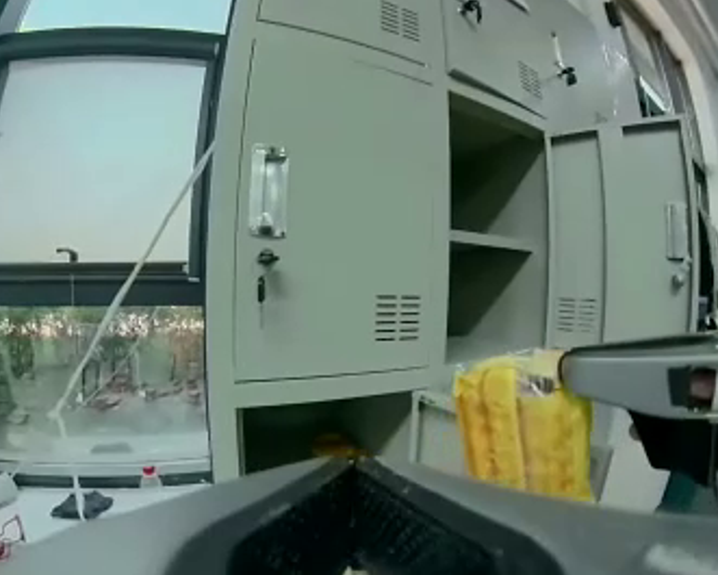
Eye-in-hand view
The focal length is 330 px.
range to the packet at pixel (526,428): 19 centimeters
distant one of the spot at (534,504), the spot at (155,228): The spot at (155,228)
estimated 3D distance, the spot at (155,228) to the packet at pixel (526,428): 107 centimeters
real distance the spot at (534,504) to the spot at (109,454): 131 centimeters
